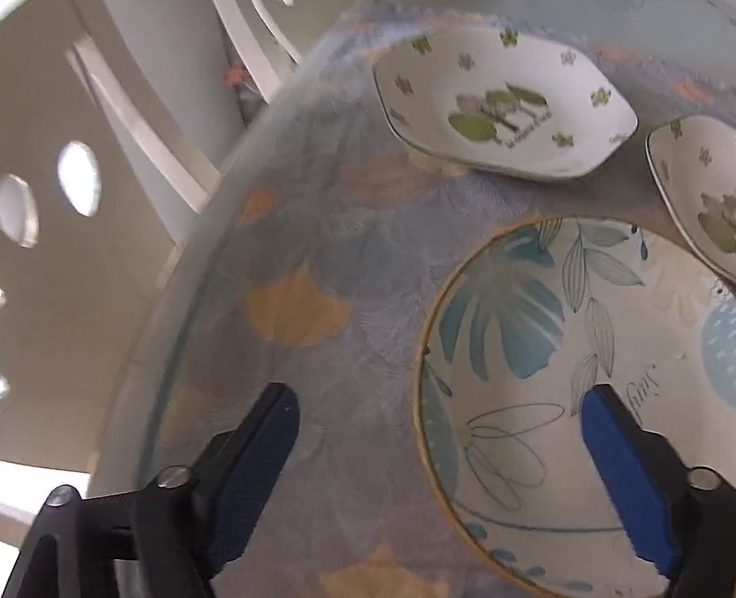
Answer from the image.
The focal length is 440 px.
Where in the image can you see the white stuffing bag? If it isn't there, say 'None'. None
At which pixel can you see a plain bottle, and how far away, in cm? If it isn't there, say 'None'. None
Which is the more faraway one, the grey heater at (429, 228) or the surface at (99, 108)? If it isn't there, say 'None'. None
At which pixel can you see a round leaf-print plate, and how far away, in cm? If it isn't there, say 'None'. (536, 367), 20 cm
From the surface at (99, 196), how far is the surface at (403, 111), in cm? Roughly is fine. 24
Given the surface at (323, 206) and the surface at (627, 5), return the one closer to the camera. surface at (323, 206)
